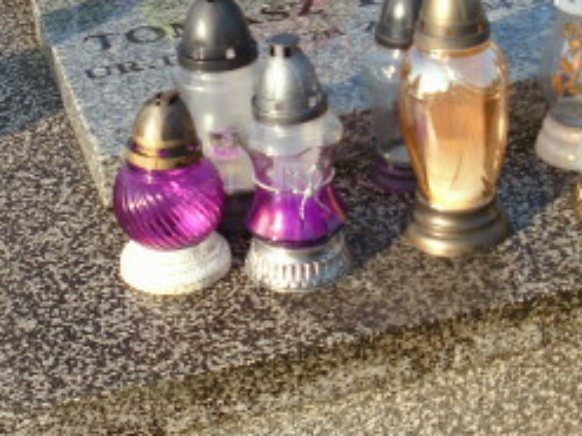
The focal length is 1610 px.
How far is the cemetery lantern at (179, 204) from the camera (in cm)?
163.6
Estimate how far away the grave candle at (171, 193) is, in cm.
163.6
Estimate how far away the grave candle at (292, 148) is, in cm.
156.2
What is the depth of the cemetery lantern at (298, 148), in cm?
156.2
